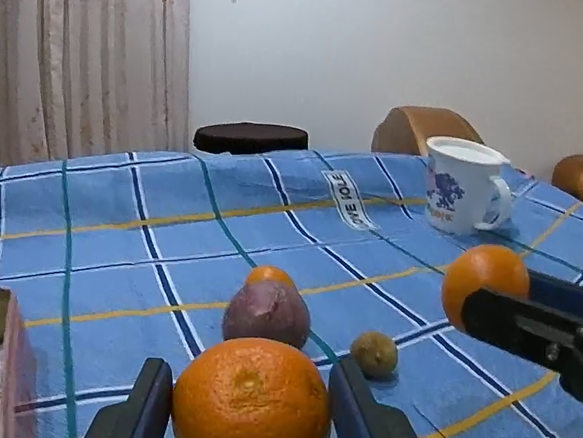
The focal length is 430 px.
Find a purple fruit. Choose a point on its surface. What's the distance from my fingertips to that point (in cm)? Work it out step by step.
Where the fingertips would meet: at (246, 371), depth ≈ 13.1 cm
Purple fruit: at (266, 314), depth ≈ 22.0 cm
Ahead = object depth − fingertip depth = 22.0 − 13.1 = 8.9 cm
Right of the fingertips ≈ 1.0 cm
Down from the fingertips ≈ -0.7 cm
Straight-line distance = √(ahead² + right² + down²) = √(8.9² + 1.0² + (-0.7)²) = 9.0 cm
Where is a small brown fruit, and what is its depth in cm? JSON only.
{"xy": [373, 354], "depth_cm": 22.8}
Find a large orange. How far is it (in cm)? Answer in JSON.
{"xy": [252, 415], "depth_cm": 10.2}
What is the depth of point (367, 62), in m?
2.342
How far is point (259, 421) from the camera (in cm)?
10.2
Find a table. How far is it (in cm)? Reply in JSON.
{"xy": [105, 254], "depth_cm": 37.4}
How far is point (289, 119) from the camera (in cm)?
259.2
